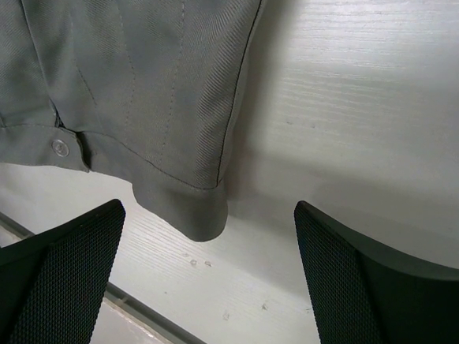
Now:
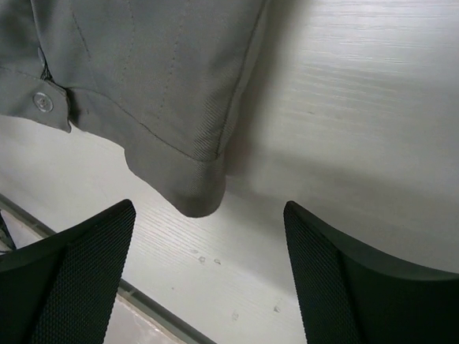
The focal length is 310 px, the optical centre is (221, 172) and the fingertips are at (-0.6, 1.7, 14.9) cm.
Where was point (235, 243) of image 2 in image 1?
[225, 245]
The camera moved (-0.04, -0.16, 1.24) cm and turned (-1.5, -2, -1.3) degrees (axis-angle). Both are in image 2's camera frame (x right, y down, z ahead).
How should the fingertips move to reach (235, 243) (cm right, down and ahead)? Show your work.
In image 1: (225, 245)
Lens distortion: small
Without the rotation = (225, 245) rotated by (1.5, 2, 1.3) degrees = (234, 237)
Shift in y = 237 - 243 = -6 px, too small to triangulate
Estimated depth ≈ 20.3 cm
Right of the camera = (x - centre x) · depth / focal length = (235 - 221) · 20.3 / 310 = 0.9 cm
Down from the camera = (y - centre y) · depth / focal length = (243 - 172) · 20.3 / 310 = 4.6 cm
Offset = (right, down, depth) - fingertips = (0.9, 4.6, 20.3) - (-0.6, 1.7, 14.9) = (1.5, 2.9, 5.4) cm
If I closed now, would that point be between the fingertips? no
